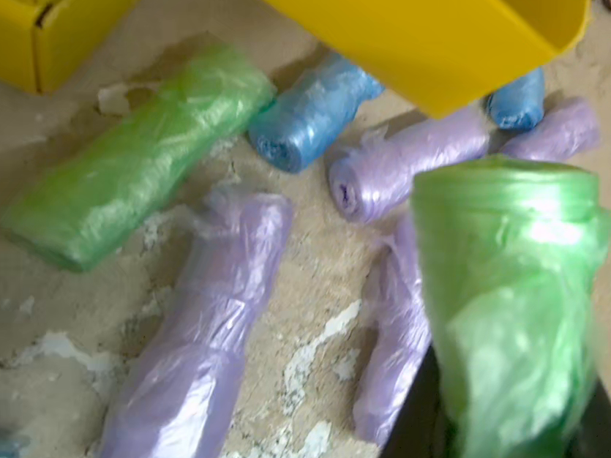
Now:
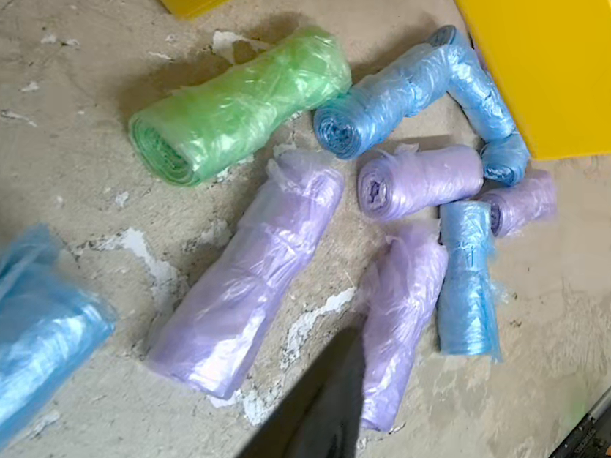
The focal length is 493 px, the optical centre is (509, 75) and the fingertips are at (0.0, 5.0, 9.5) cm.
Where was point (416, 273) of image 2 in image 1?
[414, 269]
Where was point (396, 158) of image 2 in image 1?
[360, 151]
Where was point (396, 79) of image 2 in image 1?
[334, 65]
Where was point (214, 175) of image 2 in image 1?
[120, 248]
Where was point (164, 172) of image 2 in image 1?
[64, 263]
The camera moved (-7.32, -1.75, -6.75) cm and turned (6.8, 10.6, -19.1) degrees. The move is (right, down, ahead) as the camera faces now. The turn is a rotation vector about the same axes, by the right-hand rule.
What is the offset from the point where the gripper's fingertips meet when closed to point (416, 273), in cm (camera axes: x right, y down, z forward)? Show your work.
Same point in image 1: (414, 269)
Lens distortion: small
Corrected for the turn = (414, 269) rotated by (-6.8, -10.6, 19.1) degrees = (230, 291)
Shift in x = 230 - 416 = -186 px
Pixels from centre = 230 - 509 = -279 px
Depth = (focal length * move right - pixels from centre * move ahead) / shift = (493 * (-7.32) - (-279) * (-6.75)) / (-186) = (-3608.76 - 1883.25) / (-186) = -5492.01 / (-186) = 29.5 cm
Right of the camera ~ -5.6 cm
Down from the camera ~ 11.1 cm
Offset = (right, down, depth) - fingertips = (-5.6, 11.1, 29.5) - (0.0, 5.0, 9.5) = (-5.6, 6.1, 20.0) cm
Between the fingers? no
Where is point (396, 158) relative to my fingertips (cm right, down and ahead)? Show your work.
Same point in image 1: (360, 151)
Lens distortion: small
Corrected for the turn = (360, 151) rotated by (-6.8, -10.6, 19.1) degrees = (221, 145)
Shift in x = 221 - 396 = -175 px
Pixels from centre = 221 - 509 = -288 px
Depth = (focal length * move right - pixels from centre * move ahead) / shift = (493 * (-7.32) - (-288) * (-6.75)) / (-175) = (-3608.76 - 1944) / (-175) = -5552.76 / (-175) = 31.7 cm
Right of the camera ~ -7.2 cm
Down from the camera ~ 5.0 cm
Offset = (right, down, depth) - fingertips = (-7.2, 5.0, 31.7) - (0.0, 5.0, 9.5) = (-7.2, 0.0, 22.2) cm
Between the fingers? no
